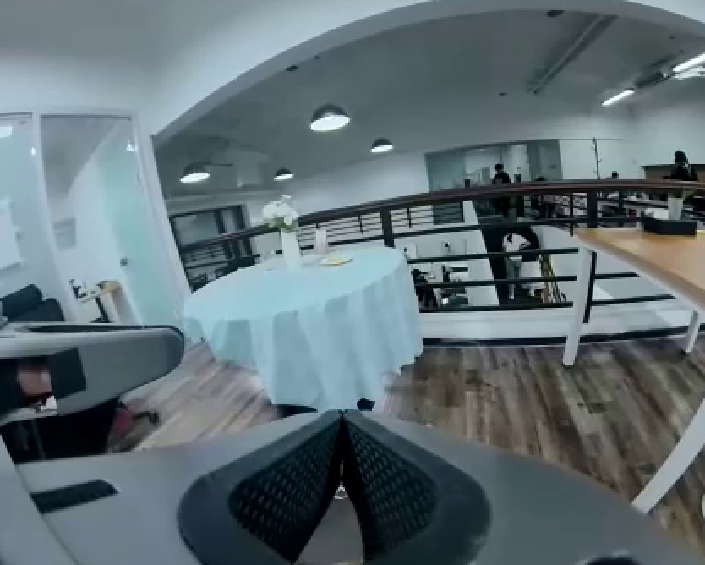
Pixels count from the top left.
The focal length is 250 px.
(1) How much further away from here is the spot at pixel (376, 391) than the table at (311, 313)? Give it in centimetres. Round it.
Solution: 13 centimetres.
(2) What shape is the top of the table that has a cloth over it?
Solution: The top of the table is round.
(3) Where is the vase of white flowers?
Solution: It is on the table covered with a light blue cloth.
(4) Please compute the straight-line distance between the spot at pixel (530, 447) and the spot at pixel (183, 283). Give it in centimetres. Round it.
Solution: 290 centimetres.
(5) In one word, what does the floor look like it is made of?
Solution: Wood
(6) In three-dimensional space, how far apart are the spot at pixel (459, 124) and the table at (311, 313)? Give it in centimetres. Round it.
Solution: 539 centimetres.
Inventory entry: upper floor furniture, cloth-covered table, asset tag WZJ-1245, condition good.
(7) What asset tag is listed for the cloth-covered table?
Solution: Asset tag WZJ-1245
